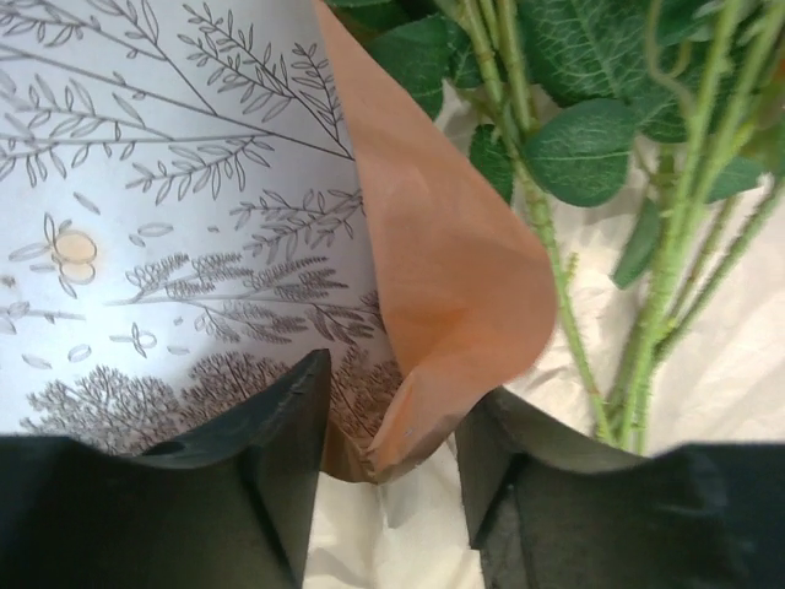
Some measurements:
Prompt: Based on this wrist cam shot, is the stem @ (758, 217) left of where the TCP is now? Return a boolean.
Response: False

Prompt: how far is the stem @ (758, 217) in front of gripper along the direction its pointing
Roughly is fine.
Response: ~7 cm

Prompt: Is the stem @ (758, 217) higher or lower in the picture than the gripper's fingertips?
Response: Higher

